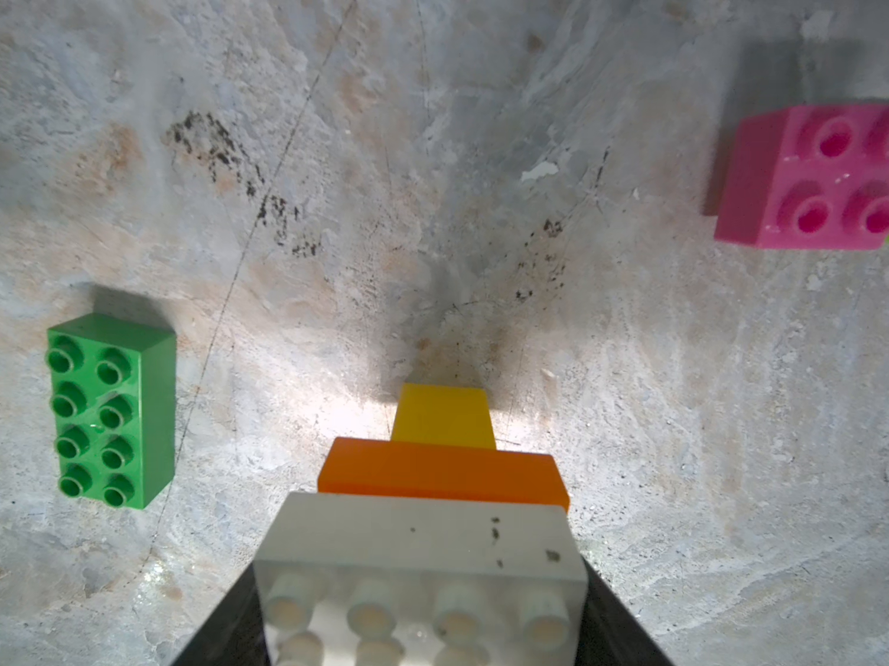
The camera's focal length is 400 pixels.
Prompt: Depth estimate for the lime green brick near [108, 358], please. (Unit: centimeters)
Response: 13.2 cm

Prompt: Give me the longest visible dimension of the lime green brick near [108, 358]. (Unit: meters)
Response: 0.066 m

